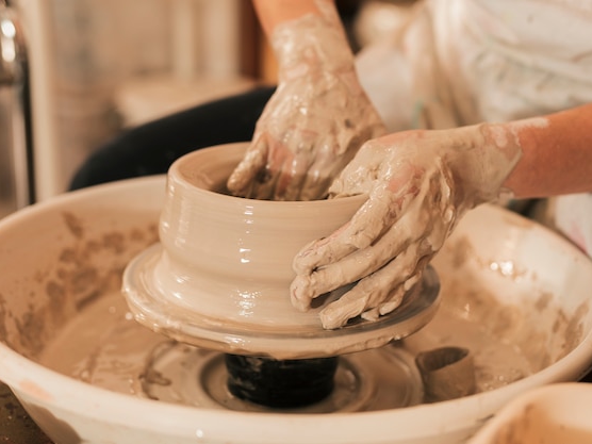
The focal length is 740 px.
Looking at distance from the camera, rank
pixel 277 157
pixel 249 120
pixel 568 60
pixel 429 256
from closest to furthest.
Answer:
pixel 429 256 → pixel 277 157 → pixel 568 60 → pixel 249 120

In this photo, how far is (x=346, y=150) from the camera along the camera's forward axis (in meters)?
0.99

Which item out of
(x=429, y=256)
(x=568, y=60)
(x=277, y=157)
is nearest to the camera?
(x=429, y=256)

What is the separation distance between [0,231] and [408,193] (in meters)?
0.59

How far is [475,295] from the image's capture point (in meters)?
1.25

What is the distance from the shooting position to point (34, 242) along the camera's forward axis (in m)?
1.13

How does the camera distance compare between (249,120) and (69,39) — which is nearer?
(249,120)

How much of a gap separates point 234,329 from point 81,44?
2.15 metres

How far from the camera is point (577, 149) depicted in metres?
0.94

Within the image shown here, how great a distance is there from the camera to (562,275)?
110 centimetres

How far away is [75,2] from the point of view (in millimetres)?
2620

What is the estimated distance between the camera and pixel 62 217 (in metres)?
1.19

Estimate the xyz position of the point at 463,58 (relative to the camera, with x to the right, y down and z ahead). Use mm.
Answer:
(307, -300, 1358)

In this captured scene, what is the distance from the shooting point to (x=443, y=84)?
1402 millimetres

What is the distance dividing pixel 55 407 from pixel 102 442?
5 centimetres

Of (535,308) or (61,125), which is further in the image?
(61,125)

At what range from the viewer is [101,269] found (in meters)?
1.25

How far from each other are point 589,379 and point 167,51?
2.37m

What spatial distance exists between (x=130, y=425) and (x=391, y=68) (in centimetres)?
101

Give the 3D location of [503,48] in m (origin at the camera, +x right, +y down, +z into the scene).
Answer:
(0.36, -0.30, 1.29)

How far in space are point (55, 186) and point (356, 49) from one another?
1.26 m

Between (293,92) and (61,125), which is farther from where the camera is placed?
(61,125)

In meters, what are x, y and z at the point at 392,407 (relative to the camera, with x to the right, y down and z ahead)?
(0.13, 0.25, 1.01)
